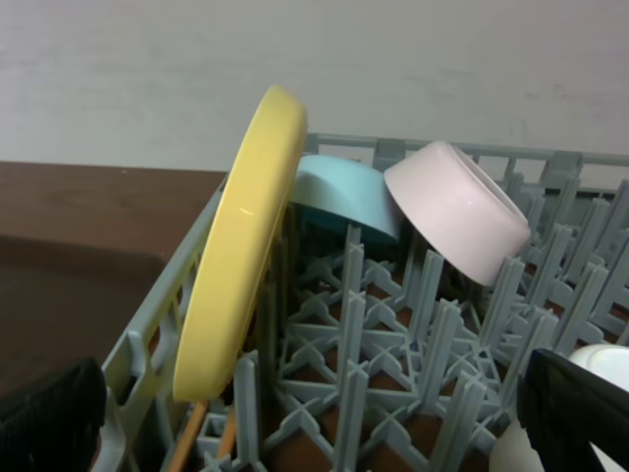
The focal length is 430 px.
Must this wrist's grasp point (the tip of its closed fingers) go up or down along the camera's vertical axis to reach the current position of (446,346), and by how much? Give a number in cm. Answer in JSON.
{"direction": "down", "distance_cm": 3.1}

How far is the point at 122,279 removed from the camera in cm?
38.6

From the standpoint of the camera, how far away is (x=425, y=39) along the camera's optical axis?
52.9cm

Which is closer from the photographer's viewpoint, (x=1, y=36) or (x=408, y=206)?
(x=408, y=206)

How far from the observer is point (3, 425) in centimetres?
6.5

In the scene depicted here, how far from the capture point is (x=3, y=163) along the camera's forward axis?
59.7cm

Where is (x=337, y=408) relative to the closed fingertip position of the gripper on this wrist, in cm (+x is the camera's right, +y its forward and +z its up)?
(1.7, 18.5, -7.9)

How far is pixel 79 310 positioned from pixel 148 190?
0.232 meters

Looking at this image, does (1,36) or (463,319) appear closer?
(463,319)

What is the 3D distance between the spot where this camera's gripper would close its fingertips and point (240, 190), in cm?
9.3

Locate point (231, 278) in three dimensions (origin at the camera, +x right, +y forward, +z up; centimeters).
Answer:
(-3.2, 16.5, -1.7)

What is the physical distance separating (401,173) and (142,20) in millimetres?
401

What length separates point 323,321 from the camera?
34.2 centimetres

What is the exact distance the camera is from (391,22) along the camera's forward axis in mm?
519

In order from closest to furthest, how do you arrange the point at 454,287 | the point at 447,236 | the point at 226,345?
the point at 226,345, the point at 447,236, the point at 454,287

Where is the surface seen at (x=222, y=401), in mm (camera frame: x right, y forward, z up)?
(-58, 264, -104)

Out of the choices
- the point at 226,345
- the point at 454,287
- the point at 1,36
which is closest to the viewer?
the point at 226,345

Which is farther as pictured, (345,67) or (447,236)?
(345,67)

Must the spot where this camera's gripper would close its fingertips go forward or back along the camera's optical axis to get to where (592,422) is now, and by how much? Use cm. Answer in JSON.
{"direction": "back", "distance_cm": 2.2}

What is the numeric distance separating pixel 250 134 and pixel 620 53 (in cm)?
58.0

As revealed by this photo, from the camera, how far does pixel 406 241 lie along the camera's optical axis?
36.4cm

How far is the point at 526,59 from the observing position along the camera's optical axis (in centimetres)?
54.2

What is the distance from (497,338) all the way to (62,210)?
0.476 metres

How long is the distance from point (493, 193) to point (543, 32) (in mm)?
356

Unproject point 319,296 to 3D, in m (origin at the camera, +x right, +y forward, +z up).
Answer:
(0.004, 0.347, -0.050)

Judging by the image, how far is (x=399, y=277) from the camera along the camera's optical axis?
394 mm
